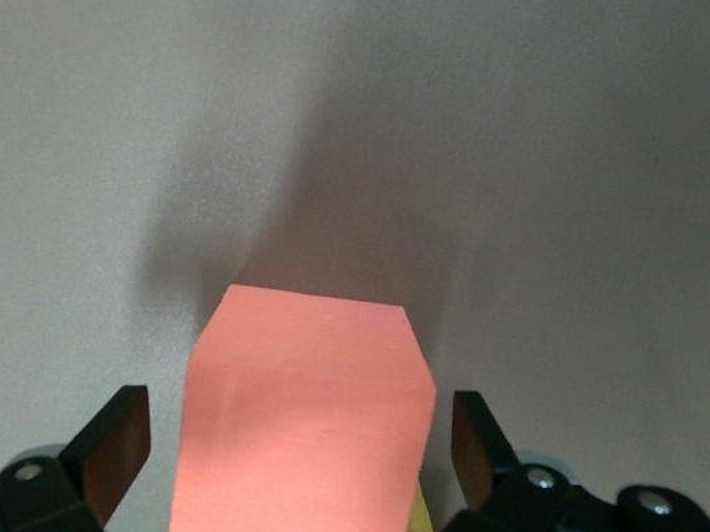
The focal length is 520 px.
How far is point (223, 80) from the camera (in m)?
0.169
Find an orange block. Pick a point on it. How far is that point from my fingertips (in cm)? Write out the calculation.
Where the fingertips would meet: at (301, 417), depth ≈ 16.4 cm
Orange block: at (310, 392), depth ≈ 12.8 cm
Forward = object depth − fingertip depth = 12.8 − 16.4 = -3.6 cm
Right of the fingertips ≈ 0.5 cm
Down from the fingertips ≈ -2.0 cm
Distance = √(forward² + right² + down²) = √((-3.6)² + 0.5² + (-2.0)²) = 4.1 cm
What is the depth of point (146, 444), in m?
0.150
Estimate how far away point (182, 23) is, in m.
0.165
